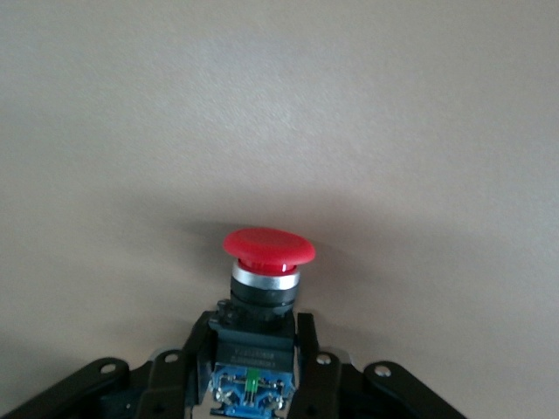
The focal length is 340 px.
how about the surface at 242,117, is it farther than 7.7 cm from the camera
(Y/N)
Y
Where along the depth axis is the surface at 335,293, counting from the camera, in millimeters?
Around 166 mm
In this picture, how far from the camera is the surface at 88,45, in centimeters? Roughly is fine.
Around 16 cm
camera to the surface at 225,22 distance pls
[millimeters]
Around 153 mm
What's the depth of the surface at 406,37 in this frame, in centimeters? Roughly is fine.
Around 15 cm
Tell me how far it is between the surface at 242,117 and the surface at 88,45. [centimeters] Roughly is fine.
Around 8 cm
